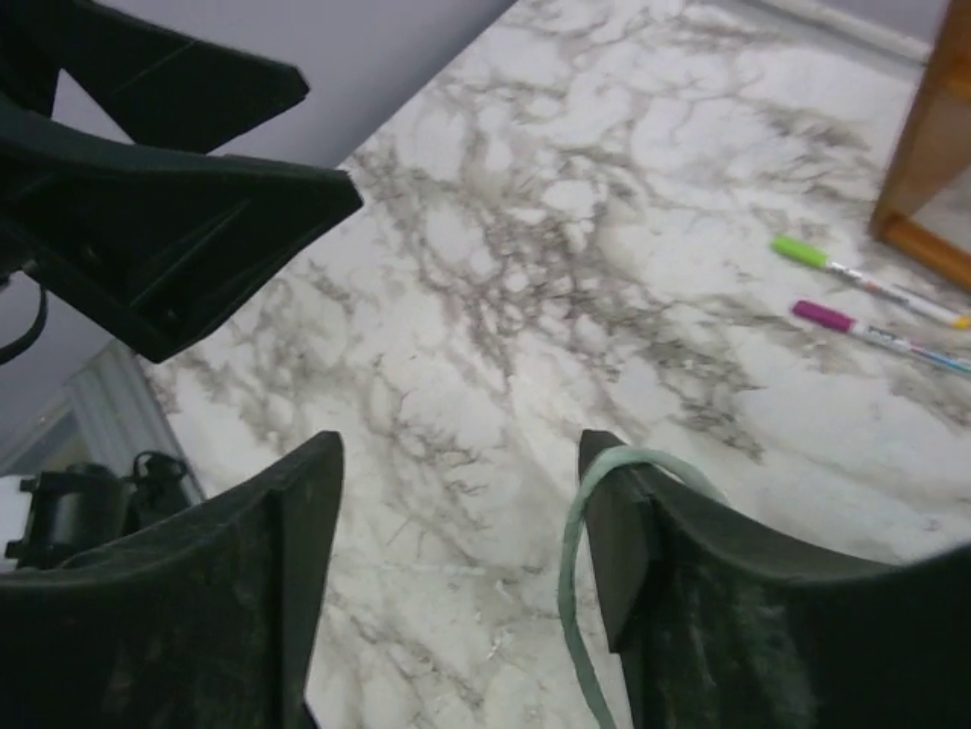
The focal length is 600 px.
[request] If the camera image were accidentally flipped horizontally once, which side of the gripper would the pink-tipped pen near <807, 310> be on, left or right?
[reply] Left.
[request] From the camera's view, does the green pen near <800, 251> add to the count of things on the gripper's left side?
[reply] No.
